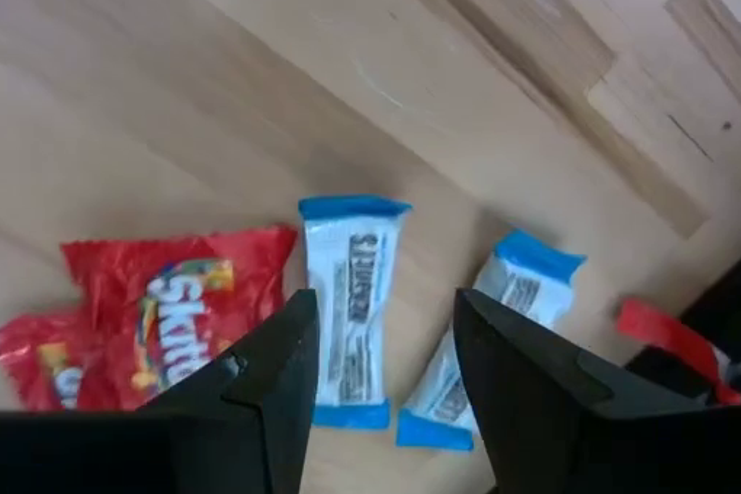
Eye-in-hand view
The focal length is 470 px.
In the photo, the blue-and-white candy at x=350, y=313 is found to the left of the gripper.
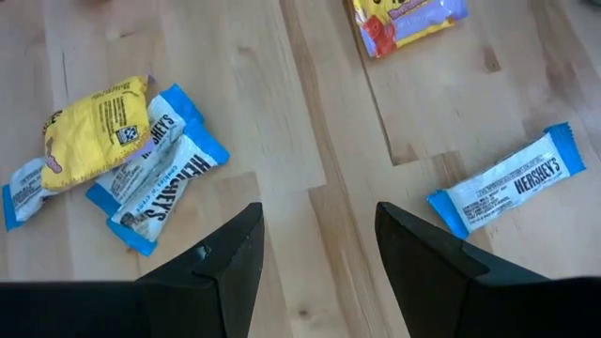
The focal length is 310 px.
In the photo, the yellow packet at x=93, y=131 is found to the left of the gripper.
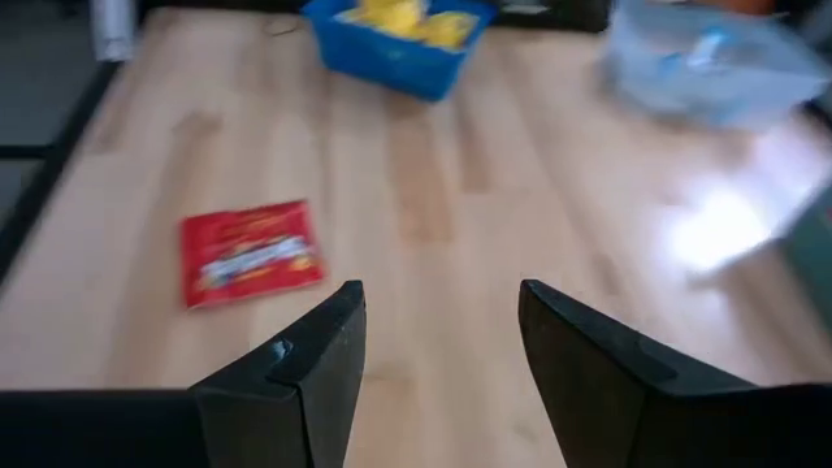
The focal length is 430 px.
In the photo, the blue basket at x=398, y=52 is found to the left of the gripper.
